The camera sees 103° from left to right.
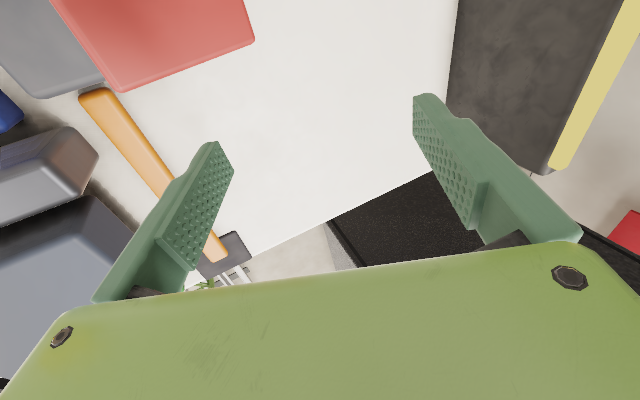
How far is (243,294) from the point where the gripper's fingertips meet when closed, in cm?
10.6

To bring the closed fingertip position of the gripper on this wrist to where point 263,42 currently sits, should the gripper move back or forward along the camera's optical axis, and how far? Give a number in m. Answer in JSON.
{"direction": "forward", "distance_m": 0.191}

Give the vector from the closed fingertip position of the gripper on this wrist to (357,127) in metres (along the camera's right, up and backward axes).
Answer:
(0.071, 0.097, -0.325)

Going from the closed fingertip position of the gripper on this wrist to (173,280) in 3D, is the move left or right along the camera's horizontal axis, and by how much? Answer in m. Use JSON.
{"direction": "left", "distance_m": 0.052}

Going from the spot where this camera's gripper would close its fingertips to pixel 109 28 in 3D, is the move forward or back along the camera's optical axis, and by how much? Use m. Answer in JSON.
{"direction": "forward", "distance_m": 0.049}

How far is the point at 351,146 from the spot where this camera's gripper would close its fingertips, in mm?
355

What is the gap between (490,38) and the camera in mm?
389

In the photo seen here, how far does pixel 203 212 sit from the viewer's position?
11.7 cm

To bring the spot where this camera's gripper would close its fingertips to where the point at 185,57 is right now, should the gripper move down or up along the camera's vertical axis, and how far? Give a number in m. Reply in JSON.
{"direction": "up", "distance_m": 0.092}

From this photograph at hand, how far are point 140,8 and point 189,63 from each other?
4.7 centimetres

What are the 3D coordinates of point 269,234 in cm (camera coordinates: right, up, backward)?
(-10.2, -7.0, -52.3)

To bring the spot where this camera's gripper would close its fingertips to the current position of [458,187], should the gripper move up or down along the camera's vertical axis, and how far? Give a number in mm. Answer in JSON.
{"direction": "down", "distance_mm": 30}

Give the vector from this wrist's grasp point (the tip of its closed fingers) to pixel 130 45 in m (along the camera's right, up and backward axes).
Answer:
(-0.146, 0.087, -0.060)

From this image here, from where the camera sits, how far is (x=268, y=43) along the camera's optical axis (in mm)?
336

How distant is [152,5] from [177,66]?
1.71 inches

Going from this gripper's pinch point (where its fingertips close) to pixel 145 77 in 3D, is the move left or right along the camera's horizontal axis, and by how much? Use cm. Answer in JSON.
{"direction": "left", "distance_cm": 14.3}

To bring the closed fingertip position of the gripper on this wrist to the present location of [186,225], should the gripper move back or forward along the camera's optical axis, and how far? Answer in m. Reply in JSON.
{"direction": "back", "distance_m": 0.038}

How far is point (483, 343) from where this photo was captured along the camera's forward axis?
0.118ft

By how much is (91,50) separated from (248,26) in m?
0.132

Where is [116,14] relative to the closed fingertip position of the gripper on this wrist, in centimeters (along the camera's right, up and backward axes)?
(-14.7, 10.3, -4.9)
